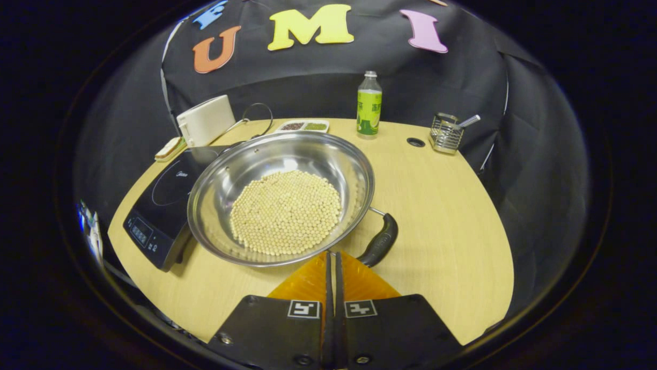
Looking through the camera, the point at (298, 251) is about 204 millimeters away.
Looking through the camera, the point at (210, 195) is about 242 millimeters away.
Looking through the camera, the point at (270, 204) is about 265 millimeters away.
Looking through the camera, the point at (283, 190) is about 286 millimeters away.
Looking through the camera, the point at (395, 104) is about 601 millimeters away.
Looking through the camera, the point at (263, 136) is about 310 millimeters away.
